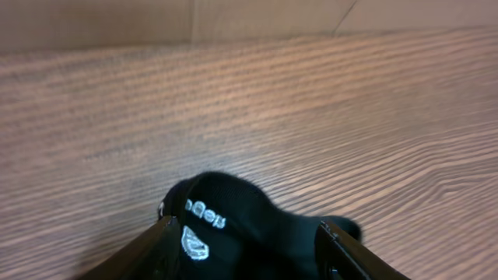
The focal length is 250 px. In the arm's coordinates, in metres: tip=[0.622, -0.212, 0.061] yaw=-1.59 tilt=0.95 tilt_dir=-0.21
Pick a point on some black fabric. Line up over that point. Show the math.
Black fabric: pixel (261, 249)
Going straight down, the gripper lands at: (224, 241)
Error right in the image ≈ 0.022 m
Error up in the image ≈ -0.004 m
Image right, in the arm's axes = (cos(yaw), sin(yaw)) = (cos(-1.59), sin(-1.59)) = (-0.019, -1.000)
Image up, in the arm's axes = (-sin(yaw), cos(yaw)) = (1.000, -0.019)
Move = error right · image right + error up · image up = 0.022 · (-0.019, -1.000) + (-0.004) · (1.000, -0.019) = (-0.004, -0.022) m
New position = tip + move = (0.622, -0.212) + (-0.004, -0.022) = (0.618, -0.234) m
Length of the move = √((-0.004)² + (-0.022)²) = 0.022 m
Lined up to begin with (within 0.02 m)? 0.022 ≥ 0.02, so no
